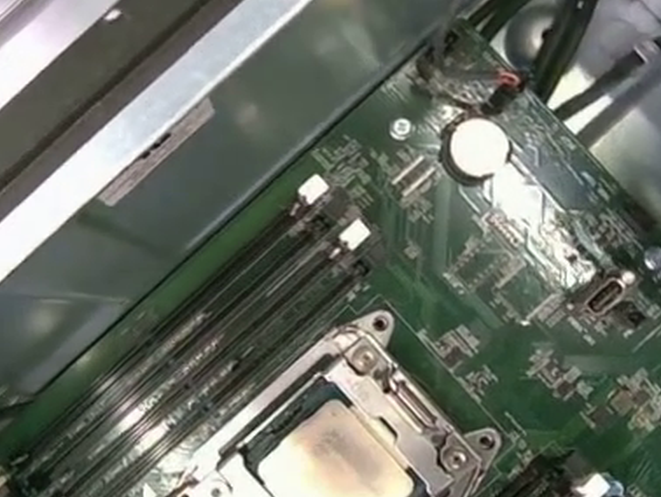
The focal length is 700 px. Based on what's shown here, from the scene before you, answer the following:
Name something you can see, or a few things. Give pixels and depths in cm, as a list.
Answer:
- cpu cover (408,399): 23.9 cm

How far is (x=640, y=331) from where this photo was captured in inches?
9.94

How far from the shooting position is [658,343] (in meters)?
0.252

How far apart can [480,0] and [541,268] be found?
103 millimetres

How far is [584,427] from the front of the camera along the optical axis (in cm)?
24.8

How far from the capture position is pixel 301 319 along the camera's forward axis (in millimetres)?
241

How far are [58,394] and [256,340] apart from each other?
7.4 cm

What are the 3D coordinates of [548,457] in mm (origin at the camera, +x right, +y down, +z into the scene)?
(75, 73, 243)

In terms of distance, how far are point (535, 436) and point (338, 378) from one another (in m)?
0.073

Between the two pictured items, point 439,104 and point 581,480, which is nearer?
point 581,480

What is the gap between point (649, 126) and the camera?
0.273 meters

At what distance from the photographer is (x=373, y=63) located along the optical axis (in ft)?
0.726

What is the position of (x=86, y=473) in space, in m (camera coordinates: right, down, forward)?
(-0.086, 0.079, 0.234)

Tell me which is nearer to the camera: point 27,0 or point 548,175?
point 548,175

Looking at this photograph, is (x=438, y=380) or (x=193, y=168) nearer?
(x=193, y=168)

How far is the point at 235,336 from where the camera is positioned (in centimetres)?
24.2

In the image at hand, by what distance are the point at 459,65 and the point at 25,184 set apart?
0.626 ft

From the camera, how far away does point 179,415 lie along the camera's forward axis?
239mm
